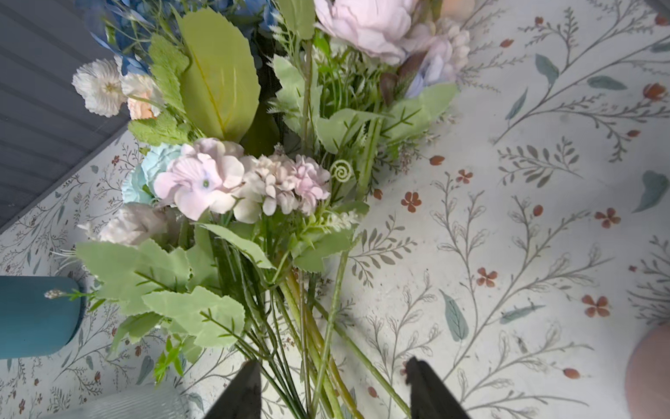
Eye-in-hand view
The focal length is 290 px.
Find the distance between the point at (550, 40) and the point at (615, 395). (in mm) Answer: 238
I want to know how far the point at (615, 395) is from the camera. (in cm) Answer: 16.8
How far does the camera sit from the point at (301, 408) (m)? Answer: 0.201
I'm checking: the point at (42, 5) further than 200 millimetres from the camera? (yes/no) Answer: Yes
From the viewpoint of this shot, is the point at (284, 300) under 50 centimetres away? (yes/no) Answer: Yes
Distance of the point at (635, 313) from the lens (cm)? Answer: 17.3
